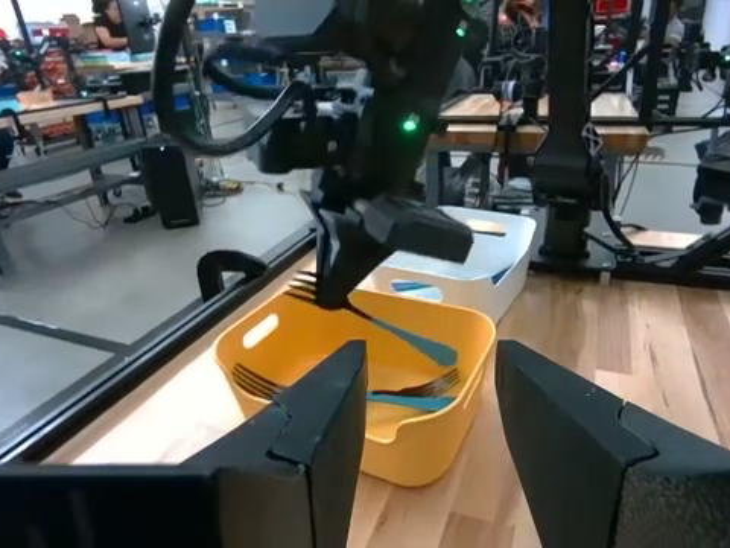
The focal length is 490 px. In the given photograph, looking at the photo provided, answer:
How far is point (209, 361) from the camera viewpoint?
517mm

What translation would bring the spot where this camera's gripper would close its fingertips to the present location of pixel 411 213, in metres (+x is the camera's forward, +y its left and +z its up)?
(0.144, -0.008, 0.051)

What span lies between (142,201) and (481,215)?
399.5 centimetres

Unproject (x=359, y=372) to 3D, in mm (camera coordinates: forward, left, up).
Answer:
(89, 1, -18)

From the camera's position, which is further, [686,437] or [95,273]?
[95,273]

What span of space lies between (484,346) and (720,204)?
2.23 meters

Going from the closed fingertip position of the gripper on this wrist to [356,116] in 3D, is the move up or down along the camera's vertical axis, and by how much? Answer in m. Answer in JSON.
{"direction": "up", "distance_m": 0.110}

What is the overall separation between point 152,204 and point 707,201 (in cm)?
343.5

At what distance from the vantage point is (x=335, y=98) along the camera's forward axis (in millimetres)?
287

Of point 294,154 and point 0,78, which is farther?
point 0,78

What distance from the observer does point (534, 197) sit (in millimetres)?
620

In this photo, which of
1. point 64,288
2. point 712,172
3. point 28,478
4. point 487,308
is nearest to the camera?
point 28,478

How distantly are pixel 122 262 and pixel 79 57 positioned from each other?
1.86 m

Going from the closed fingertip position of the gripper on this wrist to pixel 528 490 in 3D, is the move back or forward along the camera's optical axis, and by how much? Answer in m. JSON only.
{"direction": "back", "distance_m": 0.022}

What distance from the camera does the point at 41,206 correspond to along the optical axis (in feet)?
11.68

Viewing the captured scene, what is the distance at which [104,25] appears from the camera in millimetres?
3948

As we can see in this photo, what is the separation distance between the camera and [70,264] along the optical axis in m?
3.15

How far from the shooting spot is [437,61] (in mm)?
282

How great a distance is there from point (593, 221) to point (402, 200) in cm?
53.4

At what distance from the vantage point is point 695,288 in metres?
0.57

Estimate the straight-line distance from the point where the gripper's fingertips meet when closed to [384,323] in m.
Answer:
0.34

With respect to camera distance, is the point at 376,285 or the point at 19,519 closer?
the point at 19,519

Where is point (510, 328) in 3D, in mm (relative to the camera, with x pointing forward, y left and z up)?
(526, -158, -59)

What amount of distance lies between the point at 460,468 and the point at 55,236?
4.00 m

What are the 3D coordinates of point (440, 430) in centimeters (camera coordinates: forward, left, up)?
(32.1, -5.0, -10.3)

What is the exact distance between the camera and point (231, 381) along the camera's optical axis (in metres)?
0.39

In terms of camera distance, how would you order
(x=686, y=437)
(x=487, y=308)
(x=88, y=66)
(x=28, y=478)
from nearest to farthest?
(x=28, y=478) < (x=686, y=437) < (x=487, y=308) < (x=88, y=66)
